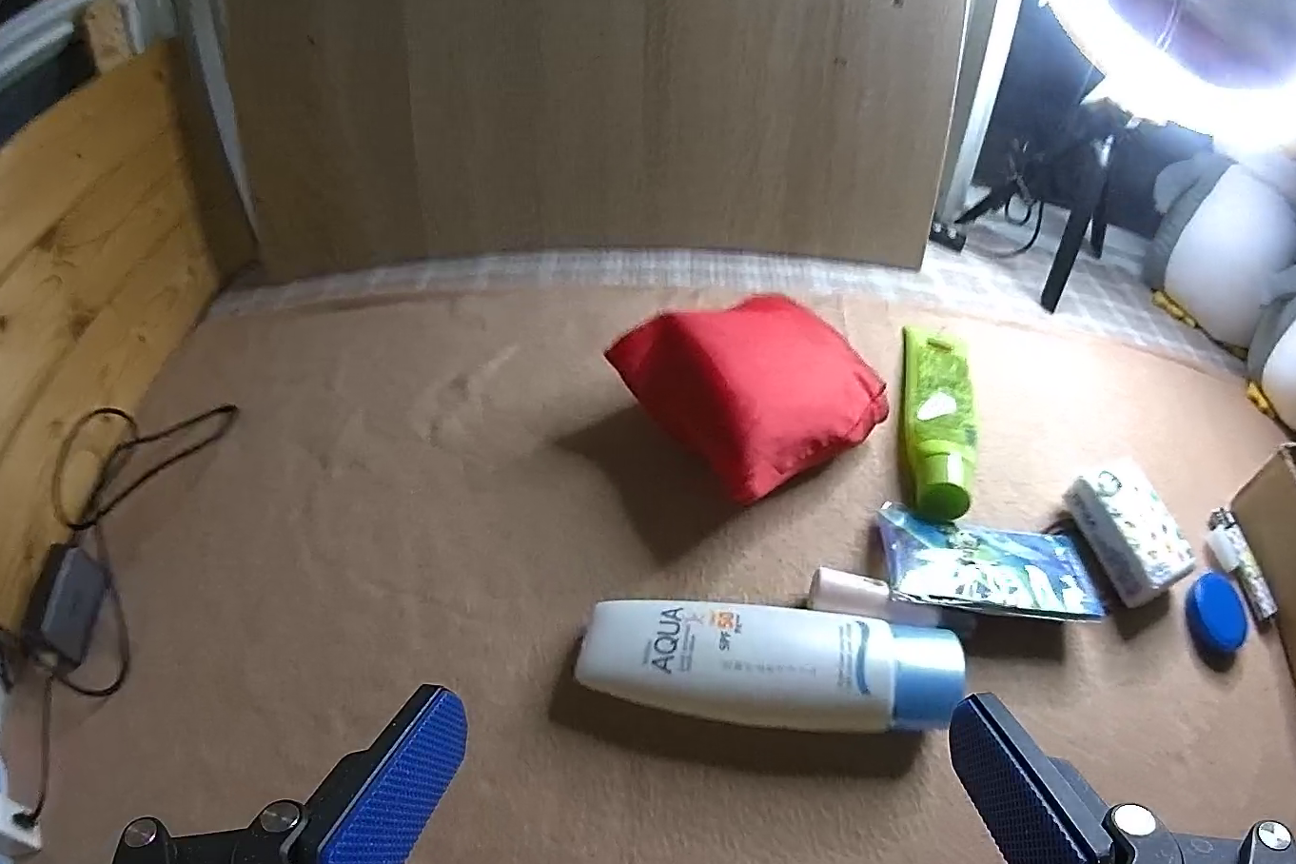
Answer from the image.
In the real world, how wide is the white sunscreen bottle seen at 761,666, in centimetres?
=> The white sunscreen bottle seen at 761,666 measures 4.4 centimetres across.
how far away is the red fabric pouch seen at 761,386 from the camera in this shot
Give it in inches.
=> Along the camera's viewing axis, the red fabric pouch seen at 761,386 is 10.0 inches out.
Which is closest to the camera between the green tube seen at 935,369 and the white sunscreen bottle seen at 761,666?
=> Of the green tube seen at 935,369 and the white sunscreen bottle seen at 761,666, the one in front from the camera's view is the white sunscreen bottle.
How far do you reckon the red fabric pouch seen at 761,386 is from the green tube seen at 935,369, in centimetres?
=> The vector from the red fabric pouch seen at 761,386 to the green tube seen at 935,369 has a length of 13.6 centimetres.
